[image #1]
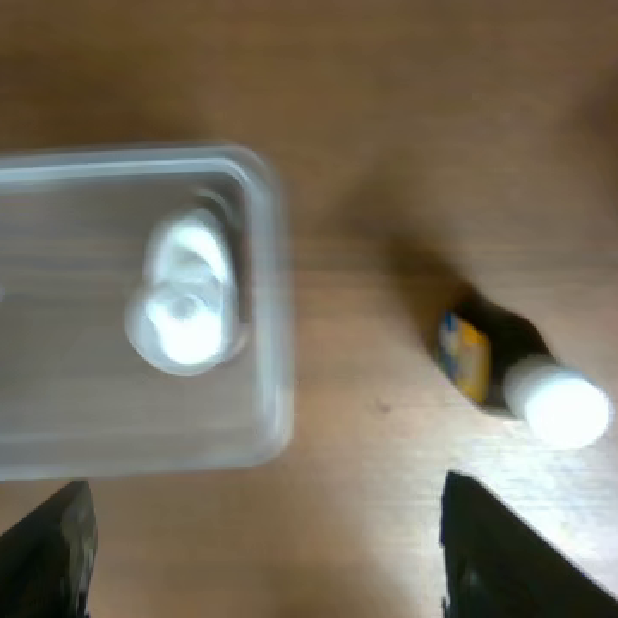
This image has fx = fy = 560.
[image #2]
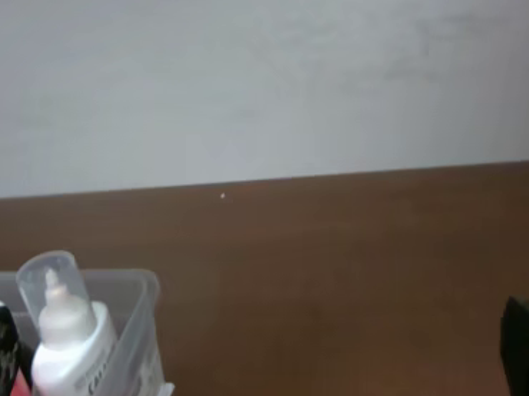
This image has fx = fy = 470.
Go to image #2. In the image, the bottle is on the left.
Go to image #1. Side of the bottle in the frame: right.
